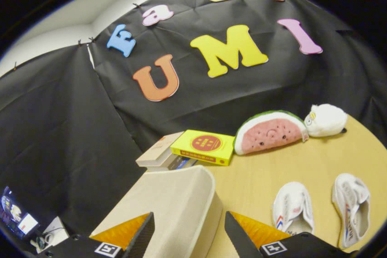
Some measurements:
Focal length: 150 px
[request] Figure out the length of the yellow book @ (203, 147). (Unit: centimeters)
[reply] 26.7 centimeters
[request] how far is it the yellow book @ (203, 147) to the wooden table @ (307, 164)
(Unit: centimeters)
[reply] 42.0 centimeters
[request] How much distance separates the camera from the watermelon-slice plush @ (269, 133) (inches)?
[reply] 19.3 inches
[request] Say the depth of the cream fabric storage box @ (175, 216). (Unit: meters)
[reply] 0.225 meters
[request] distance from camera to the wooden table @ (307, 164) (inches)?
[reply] 14.6 inches
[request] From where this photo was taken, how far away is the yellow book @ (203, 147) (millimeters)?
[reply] 619 millimeters
